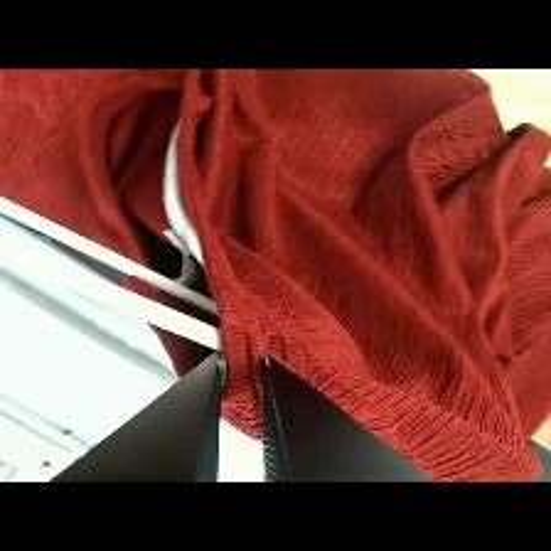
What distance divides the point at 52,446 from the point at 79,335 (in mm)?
102

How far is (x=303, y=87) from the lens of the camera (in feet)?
1.198

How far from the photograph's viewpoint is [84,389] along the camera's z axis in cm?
44.7

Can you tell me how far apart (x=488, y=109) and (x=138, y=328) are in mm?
282

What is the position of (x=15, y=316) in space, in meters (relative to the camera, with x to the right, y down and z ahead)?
(-0.172, 0.010, 0.435)

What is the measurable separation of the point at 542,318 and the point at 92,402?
340 millimetres

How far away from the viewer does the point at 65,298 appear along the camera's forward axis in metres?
0.428

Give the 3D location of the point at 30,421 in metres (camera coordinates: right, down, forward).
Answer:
(-0.170, 0.097, 0.460)

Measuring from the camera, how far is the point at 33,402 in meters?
0.455

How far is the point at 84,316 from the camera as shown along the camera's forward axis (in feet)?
1.409

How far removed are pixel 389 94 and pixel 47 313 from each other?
0.290 m

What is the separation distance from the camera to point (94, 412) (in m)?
0.452

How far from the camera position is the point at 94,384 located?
44.5 centimetres

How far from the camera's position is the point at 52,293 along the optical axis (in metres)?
0.427

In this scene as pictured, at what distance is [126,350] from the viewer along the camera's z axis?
1.424 ft

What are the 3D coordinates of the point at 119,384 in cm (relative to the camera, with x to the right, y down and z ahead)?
(-9.4, 6.4, 44.3)
